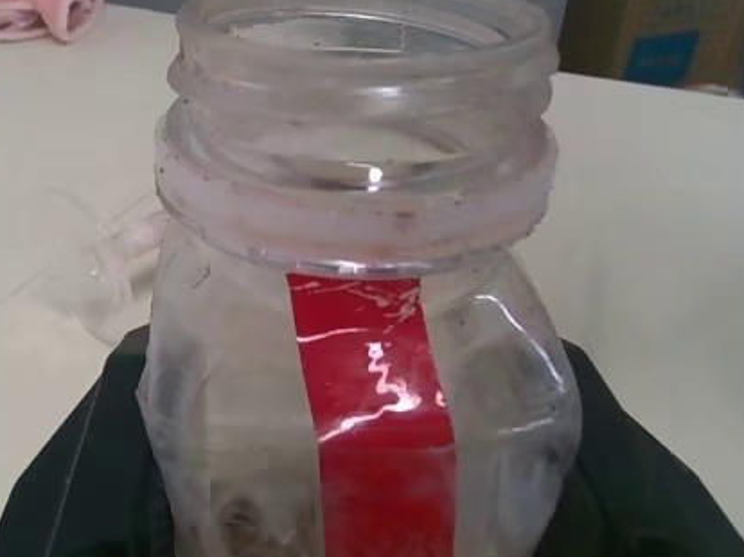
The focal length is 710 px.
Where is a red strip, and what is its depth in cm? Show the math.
Position in the image: (378, 403)
Opposite edges: (321, 491), (455, 476)
Span in pixels = sqrt((455 - 321)^2 + (491 - 476)^2) = 135 px
Actual span: about 1.1 cm
Depth = focal length * actual span / span in pixels = 710 * 1.1 / 135 = 5.8 cm
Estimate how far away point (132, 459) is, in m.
0.07
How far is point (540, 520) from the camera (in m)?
0.07
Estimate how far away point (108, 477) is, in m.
0.06
